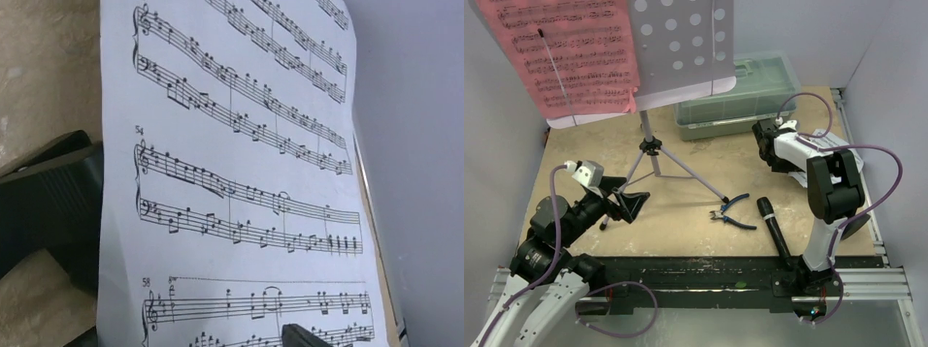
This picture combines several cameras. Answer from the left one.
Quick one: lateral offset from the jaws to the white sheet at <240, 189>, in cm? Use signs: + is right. 2.0
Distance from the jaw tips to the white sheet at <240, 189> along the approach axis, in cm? 6.9
